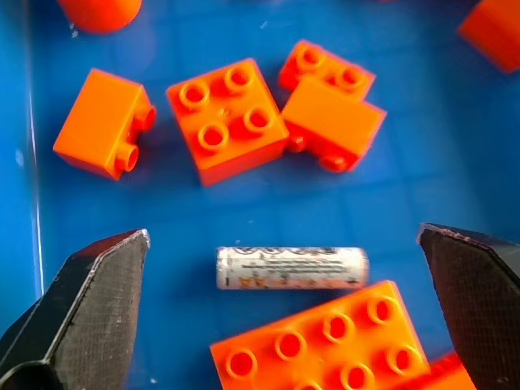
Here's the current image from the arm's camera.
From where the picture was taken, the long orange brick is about 12 cm away.
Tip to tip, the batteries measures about 5 cm.
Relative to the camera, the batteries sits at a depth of 12 cm.
